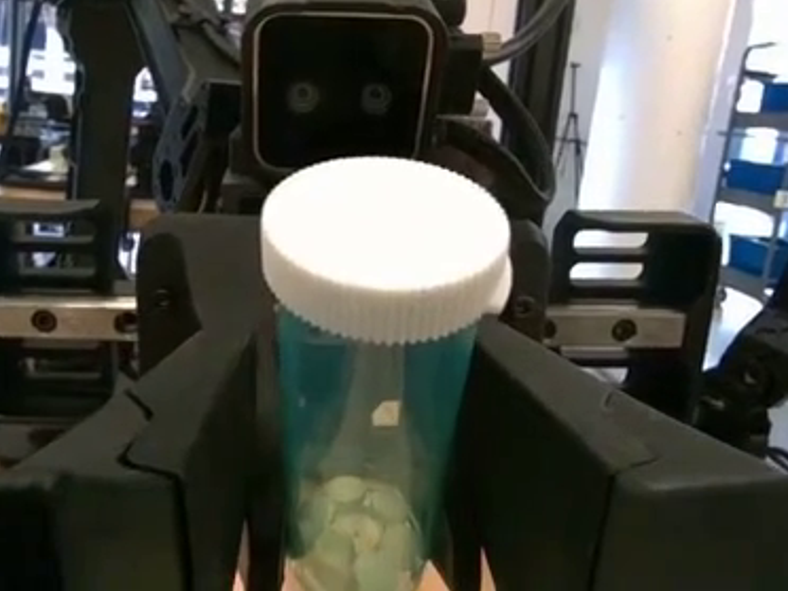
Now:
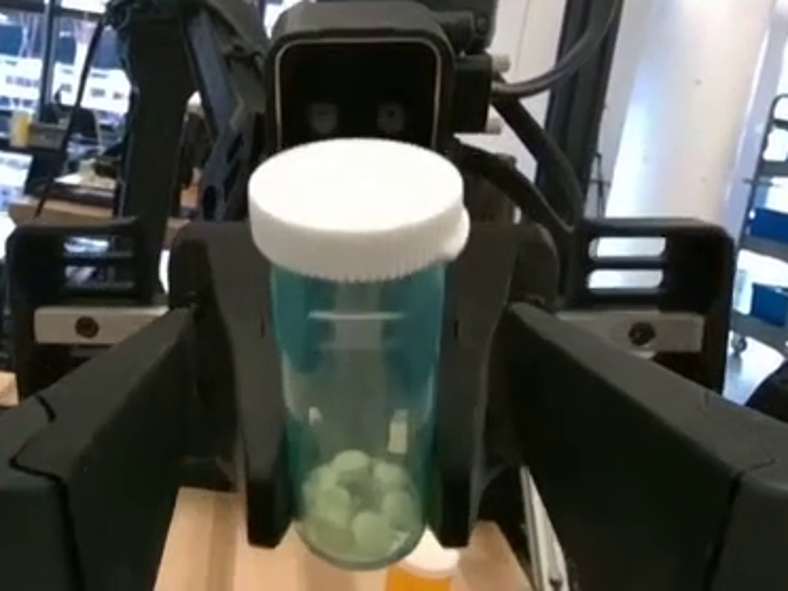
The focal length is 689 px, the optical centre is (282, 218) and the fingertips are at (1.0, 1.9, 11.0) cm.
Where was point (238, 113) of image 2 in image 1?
[190, 83]
